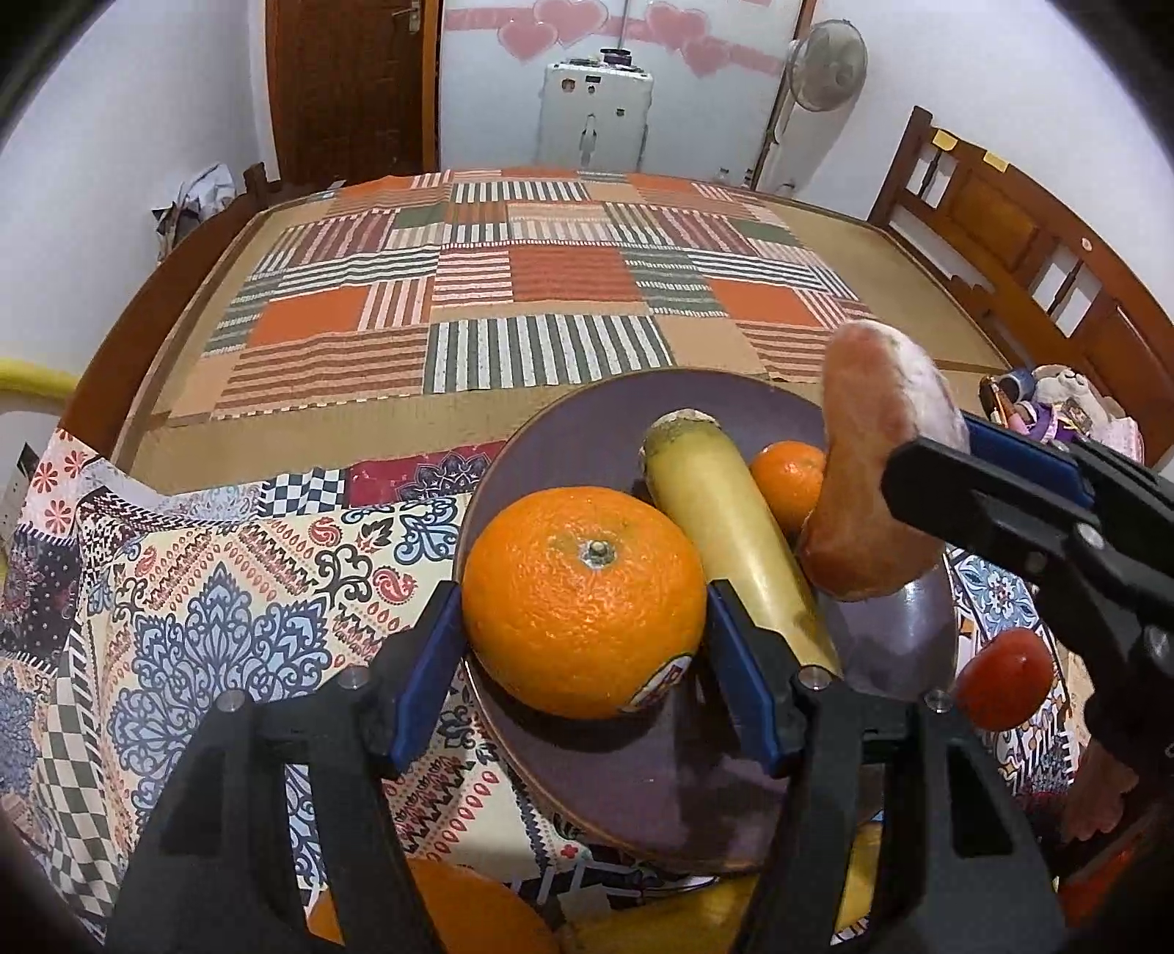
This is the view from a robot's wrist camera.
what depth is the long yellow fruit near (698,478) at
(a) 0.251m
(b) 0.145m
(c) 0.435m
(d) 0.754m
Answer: b
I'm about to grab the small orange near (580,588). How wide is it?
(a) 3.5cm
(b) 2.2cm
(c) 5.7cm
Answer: c
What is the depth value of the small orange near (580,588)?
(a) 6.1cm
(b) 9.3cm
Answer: b
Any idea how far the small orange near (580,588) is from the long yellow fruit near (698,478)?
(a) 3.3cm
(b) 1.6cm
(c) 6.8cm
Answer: c
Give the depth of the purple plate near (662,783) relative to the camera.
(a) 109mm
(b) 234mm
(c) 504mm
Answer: a
